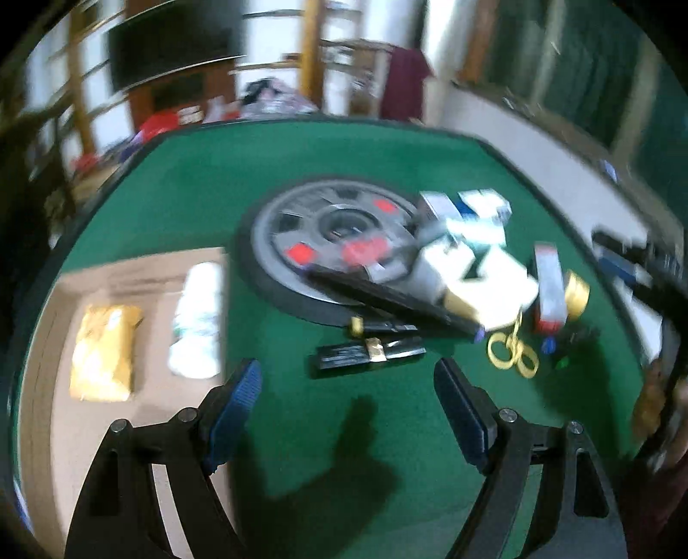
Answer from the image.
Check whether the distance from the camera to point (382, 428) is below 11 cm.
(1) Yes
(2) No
(2)
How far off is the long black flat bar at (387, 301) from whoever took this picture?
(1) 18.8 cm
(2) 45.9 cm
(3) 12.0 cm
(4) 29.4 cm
(1)
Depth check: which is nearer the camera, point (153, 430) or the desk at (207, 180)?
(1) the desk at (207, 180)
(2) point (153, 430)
(2)
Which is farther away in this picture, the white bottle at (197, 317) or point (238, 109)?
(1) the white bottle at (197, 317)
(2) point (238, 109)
(2)
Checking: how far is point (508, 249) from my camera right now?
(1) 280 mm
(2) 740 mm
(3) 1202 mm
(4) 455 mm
(1)
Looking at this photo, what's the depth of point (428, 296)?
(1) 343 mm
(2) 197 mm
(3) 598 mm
(2)
